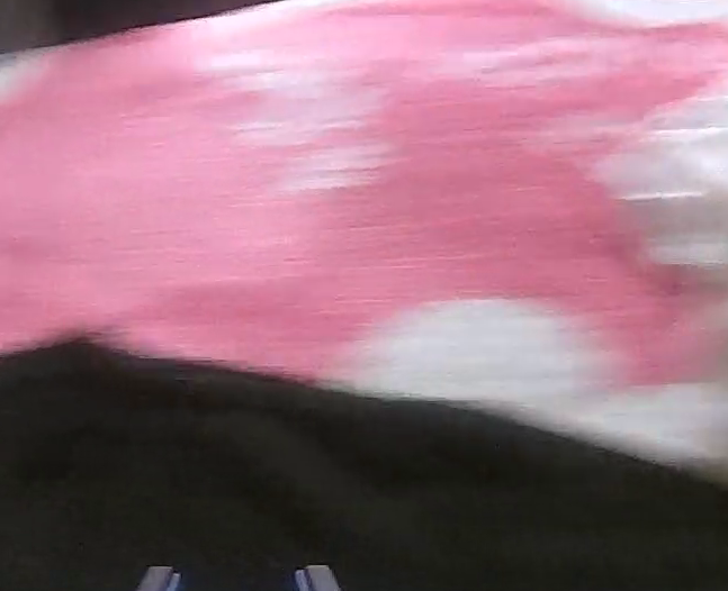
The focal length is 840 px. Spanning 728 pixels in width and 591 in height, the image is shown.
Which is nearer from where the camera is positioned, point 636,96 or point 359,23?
point 636,96

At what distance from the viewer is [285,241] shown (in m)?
0.393

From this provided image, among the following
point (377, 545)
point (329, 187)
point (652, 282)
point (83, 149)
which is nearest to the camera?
point (377, 545)

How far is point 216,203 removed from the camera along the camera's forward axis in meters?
0.425

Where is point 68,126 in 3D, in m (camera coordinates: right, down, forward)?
(-0.189, -0.113, 0.514)

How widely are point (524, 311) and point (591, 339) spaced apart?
1.20 inches

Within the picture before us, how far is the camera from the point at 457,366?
1.057 ft

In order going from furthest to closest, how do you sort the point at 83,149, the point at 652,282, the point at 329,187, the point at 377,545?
the point at 83,149 → the point at 329,187 → the point at 652,282 → the point at 377,545

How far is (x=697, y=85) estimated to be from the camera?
0.434m

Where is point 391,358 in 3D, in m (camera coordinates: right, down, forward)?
(0.011, 0.025, 0.331)

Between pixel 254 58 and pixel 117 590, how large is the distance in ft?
1.218

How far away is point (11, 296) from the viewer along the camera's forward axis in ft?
1.316

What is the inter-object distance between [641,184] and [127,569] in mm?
271

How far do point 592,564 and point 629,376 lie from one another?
0.085m

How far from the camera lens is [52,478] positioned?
0.997ft

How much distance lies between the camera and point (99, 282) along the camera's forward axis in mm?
397

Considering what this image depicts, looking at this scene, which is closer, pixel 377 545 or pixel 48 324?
pixel 377 545

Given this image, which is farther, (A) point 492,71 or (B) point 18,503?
(A) point 492,71

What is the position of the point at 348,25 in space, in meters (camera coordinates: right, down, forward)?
(-0.007, -0.181, 0.542)

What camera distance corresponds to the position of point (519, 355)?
321 mm

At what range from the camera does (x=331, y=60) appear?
0.508 metres

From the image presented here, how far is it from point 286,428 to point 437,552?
7.8cm

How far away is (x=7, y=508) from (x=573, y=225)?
0.269 meters
